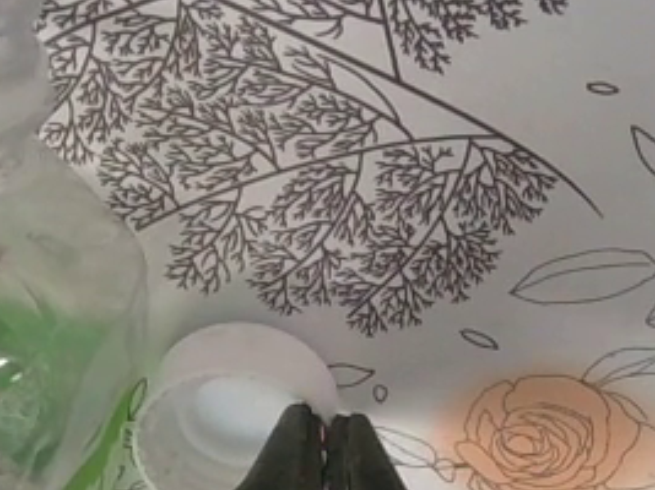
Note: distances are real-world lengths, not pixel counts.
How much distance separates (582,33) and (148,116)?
6.0cm

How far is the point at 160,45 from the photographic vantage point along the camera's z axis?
0.432ft

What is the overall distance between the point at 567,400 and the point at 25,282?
8.2 cm

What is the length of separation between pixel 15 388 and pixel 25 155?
0.031m

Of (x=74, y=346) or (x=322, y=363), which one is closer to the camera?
(x=74, y=346)

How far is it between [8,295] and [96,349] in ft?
0.057

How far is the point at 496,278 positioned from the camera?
0.140 m

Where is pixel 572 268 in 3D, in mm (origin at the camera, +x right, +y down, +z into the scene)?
(35, 3, 138)

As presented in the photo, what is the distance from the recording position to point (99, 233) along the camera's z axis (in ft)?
0.454

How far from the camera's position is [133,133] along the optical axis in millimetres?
138

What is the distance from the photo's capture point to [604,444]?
0.497ft

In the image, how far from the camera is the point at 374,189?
13.7 cm

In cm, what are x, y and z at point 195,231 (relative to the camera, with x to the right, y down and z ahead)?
(-2.0, -0.2, 14.5)

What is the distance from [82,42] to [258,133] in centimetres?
2.7

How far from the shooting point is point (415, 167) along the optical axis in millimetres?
134

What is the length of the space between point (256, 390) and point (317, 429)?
0.067 ft

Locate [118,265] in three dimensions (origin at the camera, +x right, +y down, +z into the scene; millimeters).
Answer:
(-30, 3, 141)

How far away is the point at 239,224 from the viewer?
143mm

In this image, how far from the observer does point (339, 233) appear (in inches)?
5.56
